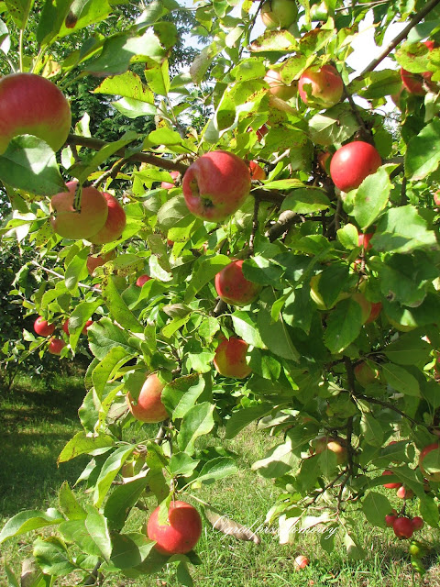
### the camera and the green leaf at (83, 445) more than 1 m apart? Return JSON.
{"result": false}

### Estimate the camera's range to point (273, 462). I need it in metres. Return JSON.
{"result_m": 0.938}

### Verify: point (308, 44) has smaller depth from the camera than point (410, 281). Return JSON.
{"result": false}

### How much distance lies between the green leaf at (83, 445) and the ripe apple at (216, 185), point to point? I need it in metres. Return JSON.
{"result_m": 0.339}

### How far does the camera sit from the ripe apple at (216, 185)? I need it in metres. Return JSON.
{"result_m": 0.673}

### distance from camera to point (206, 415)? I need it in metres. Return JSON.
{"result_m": 0.738}

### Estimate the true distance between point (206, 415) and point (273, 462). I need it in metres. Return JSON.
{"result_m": 0.241}

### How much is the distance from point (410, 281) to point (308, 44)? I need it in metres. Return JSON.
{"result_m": 0.284}

